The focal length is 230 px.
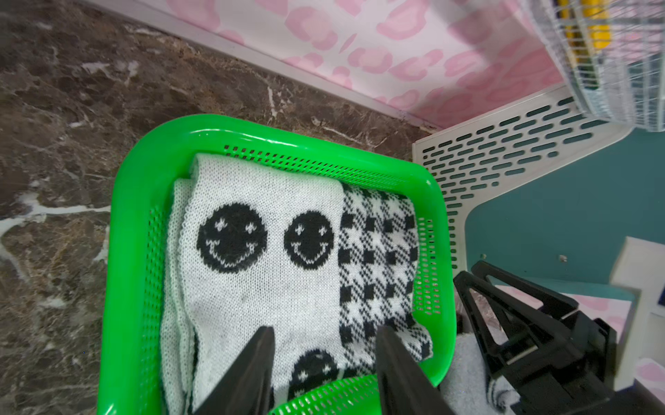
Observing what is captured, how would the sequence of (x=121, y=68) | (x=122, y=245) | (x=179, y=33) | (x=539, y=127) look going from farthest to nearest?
(x=539, y=127), (x=179, y=33), (x=121, y=68), (x=122, y=245)

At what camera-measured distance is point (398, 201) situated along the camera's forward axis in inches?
12.83

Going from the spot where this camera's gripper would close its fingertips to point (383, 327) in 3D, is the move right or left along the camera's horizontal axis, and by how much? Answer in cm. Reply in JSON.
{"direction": "right", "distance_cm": 2.4}

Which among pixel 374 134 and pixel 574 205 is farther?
pixel 374 134

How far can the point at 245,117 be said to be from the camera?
11.50 inches

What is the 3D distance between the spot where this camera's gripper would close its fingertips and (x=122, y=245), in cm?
13.2

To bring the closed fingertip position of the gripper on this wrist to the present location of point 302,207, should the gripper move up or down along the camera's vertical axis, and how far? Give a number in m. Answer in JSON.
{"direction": "up", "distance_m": 0.049}

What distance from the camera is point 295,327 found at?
0.235m

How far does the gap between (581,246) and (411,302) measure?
20.7 centimetres

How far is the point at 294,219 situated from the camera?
0.773 ft

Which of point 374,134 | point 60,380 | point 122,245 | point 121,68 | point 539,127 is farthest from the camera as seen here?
point 374,134

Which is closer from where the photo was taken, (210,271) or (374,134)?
(210,271)

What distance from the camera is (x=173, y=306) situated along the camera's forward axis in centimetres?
18.2

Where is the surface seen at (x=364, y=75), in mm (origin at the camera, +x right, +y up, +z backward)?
(62, 197, -375)

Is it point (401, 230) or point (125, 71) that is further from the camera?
point (401, 230)

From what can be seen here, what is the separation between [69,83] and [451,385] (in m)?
0.641

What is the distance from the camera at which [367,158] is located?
26.1 centimetres

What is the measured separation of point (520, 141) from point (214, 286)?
0.420 m

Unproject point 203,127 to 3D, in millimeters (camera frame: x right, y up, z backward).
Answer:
(-91, 55, -173)

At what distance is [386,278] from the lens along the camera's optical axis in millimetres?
306

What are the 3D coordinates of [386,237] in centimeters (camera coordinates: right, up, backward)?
(8.2, -3.9, -31.3)

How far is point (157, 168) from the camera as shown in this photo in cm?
15.9

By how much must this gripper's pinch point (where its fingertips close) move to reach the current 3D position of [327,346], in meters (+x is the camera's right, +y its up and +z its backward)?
(0.001, -0.092, -0.156)

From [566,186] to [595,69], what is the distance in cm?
15.4

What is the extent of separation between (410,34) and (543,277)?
34.4 cm

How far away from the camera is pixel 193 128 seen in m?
0.169

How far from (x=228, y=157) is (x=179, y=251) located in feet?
0.260
